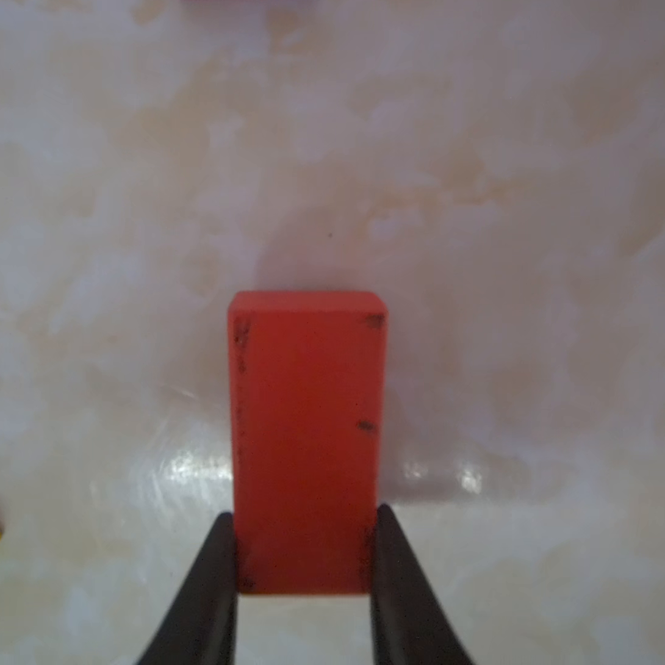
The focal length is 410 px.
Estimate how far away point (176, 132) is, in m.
0.087
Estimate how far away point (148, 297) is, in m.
0.096
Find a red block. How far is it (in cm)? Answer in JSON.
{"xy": [291, 488], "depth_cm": 8.0}
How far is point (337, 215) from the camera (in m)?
0.088
